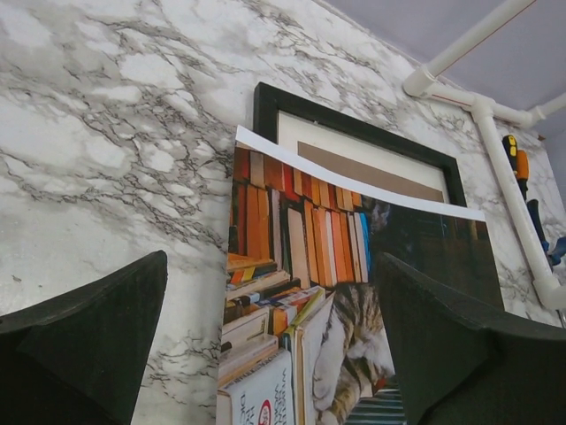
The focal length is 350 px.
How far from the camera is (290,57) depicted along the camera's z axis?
0.45 metres

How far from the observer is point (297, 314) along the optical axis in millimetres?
313

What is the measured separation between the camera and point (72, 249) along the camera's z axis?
0.827 feet

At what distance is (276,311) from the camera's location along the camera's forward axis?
29.7 centimetres

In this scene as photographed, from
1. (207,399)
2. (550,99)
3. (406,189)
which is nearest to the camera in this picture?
(207,399)

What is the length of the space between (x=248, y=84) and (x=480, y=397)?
386mm

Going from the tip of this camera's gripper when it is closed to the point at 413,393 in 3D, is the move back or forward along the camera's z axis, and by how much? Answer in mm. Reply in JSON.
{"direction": "back", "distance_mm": 44}

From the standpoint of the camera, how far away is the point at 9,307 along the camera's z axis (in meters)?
0.22

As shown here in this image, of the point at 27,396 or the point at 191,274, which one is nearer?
the point at 27,396

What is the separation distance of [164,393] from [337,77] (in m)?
0.43

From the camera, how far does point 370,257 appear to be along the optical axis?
15.60 inches

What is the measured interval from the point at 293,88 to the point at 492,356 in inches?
16.22

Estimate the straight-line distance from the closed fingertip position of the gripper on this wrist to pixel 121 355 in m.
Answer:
0.07

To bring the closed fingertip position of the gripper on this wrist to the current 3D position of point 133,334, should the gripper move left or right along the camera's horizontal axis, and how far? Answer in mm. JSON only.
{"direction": "left", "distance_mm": 44}

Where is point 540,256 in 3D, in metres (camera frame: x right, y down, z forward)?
(0.412, 0.064, 0.554)

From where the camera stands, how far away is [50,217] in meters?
0.25

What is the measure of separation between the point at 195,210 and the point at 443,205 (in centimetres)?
35.2

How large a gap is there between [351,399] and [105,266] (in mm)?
247

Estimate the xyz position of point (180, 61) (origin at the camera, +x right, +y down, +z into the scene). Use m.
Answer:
(-0.109, -0.162, 0.359)

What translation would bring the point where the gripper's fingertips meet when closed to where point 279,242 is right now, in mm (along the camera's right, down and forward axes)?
(1, 5, 175)

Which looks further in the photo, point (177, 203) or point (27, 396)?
point (177, 203)

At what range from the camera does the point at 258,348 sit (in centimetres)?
27.4

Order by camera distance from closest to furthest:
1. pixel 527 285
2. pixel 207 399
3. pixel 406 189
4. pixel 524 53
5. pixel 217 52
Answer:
pixel 207 399 < pixel 217 52 < pixel 406 189 < pixel 527 285 < pixel 524 53

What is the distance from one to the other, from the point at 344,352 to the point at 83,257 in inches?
9.60

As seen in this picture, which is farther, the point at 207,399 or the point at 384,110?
the point at 384,110

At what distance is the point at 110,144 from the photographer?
293mm

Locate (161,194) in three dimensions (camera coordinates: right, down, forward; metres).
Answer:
(-0.108, -0.020, 0.300)
